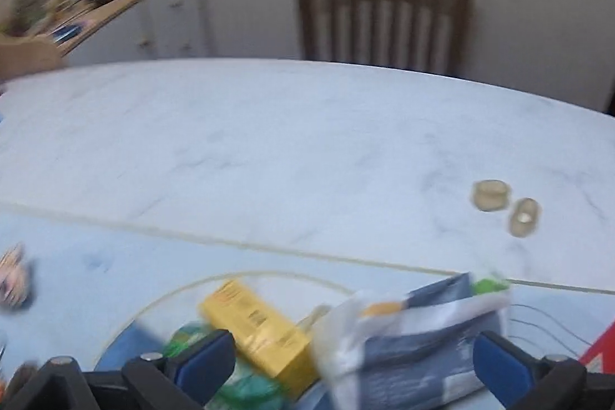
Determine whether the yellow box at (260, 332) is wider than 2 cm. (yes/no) yes
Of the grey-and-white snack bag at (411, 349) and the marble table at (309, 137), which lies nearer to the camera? the grey-and-white snack bag
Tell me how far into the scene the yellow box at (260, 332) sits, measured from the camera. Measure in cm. 23.1 cm
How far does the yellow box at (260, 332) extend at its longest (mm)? 84 mm
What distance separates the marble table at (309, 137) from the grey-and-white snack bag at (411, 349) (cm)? 26.1 cm
